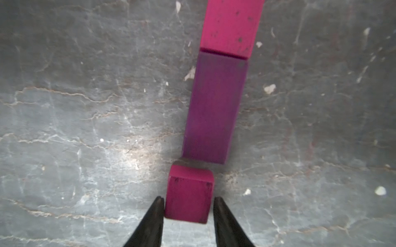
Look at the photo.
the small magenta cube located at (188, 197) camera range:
3 inches
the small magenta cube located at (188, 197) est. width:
1 inch
